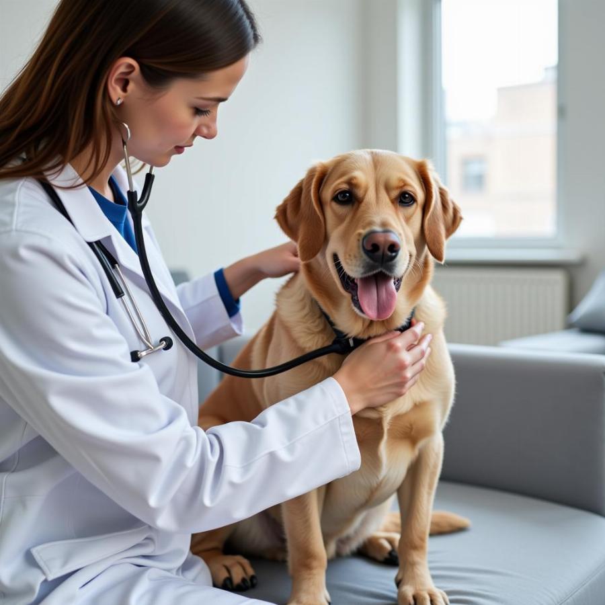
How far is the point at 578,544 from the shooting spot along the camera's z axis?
5.31 feet

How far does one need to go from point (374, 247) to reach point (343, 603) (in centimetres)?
67

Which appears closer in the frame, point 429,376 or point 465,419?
point 429,376

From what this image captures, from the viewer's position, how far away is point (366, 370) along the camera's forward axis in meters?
1.21

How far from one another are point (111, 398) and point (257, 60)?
3194mm

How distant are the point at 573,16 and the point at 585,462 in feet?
10.3

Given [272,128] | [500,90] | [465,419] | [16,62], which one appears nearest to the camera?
[465,419]

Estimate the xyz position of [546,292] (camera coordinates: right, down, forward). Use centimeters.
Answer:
(143, -6, 424)

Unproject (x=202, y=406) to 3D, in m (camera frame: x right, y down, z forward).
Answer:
(-0.25, 0.26, 1.79)

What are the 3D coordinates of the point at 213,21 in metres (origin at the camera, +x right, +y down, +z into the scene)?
(-0.13, -0.42, 1.08)

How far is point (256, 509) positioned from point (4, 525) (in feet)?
1.18

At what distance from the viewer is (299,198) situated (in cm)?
152

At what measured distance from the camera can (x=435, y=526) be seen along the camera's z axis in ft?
5.53

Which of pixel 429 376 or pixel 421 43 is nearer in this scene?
pixel 429 376

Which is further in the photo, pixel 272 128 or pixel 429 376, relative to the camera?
pixel 272 128

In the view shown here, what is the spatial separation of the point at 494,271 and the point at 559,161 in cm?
78

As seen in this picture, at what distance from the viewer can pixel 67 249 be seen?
3.31 feet

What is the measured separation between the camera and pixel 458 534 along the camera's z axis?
1683 millimetres

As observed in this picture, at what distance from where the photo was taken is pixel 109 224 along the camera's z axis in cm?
115

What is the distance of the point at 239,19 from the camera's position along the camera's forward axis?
3.67 feet

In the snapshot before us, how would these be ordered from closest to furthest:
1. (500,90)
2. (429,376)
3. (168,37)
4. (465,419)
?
(168,37) < (429,376) < (465,419) < (500,90)

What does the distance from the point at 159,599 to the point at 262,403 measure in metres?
0.55

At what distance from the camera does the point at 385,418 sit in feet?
4.45
